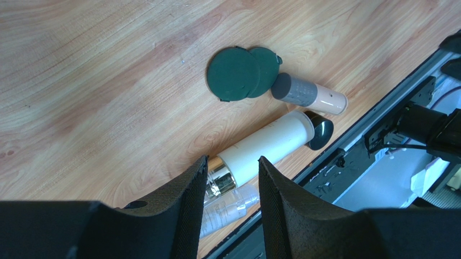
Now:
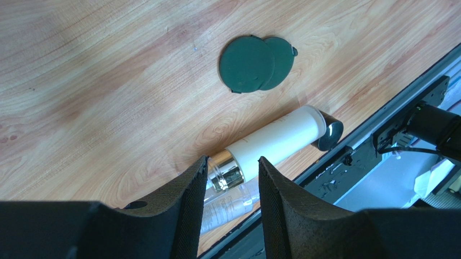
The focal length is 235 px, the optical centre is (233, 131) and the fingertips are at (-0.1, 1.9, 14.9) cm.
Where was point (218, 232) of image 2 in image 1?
[215, 237]
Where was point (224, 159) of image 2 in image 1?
[216, 166]
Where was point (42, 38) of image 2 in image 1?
[36, 58]
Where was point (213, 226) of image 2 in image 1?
[208, 231]
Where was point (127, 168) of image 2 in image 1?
[122, 178]
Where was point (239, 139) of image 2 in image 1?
[230, 146]
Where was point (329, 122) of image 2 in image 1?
[319, 123]
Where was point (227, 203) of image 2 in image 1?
[220, 208]
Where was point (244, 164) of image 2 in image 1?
[235, 169]
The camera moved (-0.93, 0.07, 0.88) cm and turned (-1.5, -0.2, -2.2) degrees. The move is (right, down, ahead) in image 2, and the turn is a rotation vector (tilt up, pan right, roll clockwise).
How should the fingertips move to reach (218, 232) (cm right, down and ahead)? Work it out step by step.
In image 1: (215, 237)
Lens distortion: small
With the camera's turn undone = (215, 237) rotated by (1.5, 0.2, 2.2) degrees = (212, 229)
Shift in x = 212 - 218 = -6 px, too small to triangulate
Estimated depth ~ 33.3 cm
Right of the camera = (x - centre x) * depth / focal length = (218 - 233) * 33.3 / 235 = -2.1 cm
Down from the camera = (y - centre y) * depth / focal length = (232 - 131) * 33.3 / 235 = 14.3 cm
From the fingertips = (right, down, depth) - fingertips = (-2.1, 14.3, 33.3) - (-0.1, 1.9, 14.9) = (-2.0, 12.4, 18.4) cm
Is that point where the fingertips would close? no
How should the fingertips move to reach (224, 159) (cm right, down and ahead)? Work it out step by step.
In image 1: (216, 166)
Lens distortion: small
With the camera's turn undone = (216, 166) rotated by (1.5, 0.2, 2.2) degrees = (216, 159)
Shift in x = 216 - 224 = -8 px, too small to triangulate
Estimated depth ~ 23.4 cm
Right of the camera = (x - centre x) * depth / focal length = (224 - 233) * 23.4 / 235 = -0.9 cm
Down from the camera = (y - centre y) * depth / focal length = (159 - 131) * 23.4 / 235 = 2.8 cm
From the fingertips = (right, down, depth) - fingertips = (-0.9, 2.8, 23.4) - (-0.1, 1.9, 14.9) = (-0.8, 0.9, 8.5) cm
Is that point where the fingertips would close? no
